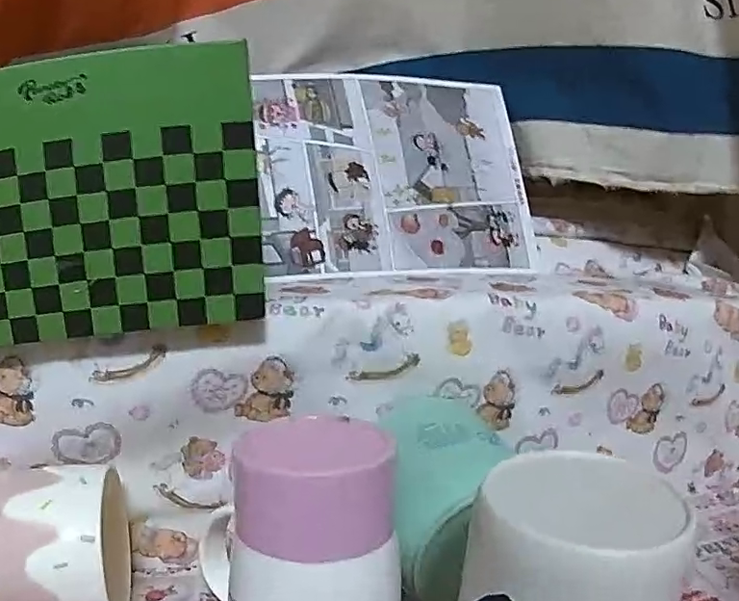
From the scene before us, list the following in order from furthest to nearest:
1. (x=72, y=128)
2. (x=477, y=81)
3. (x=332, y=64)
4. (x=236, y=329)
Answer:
(x=477, y=81)
(x=332, y=64)
(x=236, y=329)
(x=72, y=128)

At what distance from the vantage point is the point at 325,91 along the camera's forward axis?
0.420 m

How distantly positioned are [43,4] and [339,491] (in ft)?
1.067

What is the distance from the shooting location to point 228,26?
399 millimetres

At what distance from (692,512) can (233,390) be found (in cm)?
21.7

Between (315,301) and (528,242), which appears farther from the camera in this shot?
(528,242)

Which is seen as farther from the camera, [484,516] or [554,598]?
[484,516]

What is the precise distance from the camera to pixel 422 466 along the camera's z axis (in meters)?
0.265

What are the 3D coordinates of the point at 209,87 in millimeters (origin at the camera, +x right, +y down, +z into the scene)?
(-65, -97, 246)

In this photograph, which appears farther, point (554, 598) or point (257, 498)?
point (257, 498)

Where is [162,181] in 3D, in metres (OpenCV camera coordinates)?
(-0.088, -0.055, 0.246)

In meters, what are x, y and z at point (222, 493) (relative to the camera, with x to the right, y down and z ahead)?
(-0.077, 0.103, 0.298)

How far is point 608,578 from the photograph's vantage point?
5.29 inches

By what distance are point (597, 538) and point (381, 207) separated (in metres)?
0.301

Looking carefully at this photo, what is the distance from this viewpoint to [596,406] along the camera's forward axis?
363 mm

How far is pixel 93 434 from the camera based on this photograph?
0.874 ft

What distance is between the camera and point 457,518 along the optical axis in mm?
242

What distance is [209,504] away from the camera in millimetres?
296

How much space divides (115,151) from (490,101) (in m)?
0.327

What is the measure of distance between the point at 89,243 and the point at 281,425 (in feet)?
0.382

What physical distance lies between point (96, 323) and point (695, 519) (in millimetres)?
249

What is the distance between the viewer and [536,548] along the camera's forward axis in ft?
0.465

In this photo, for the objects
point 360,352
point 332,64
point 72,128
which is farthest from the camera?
point 332,64
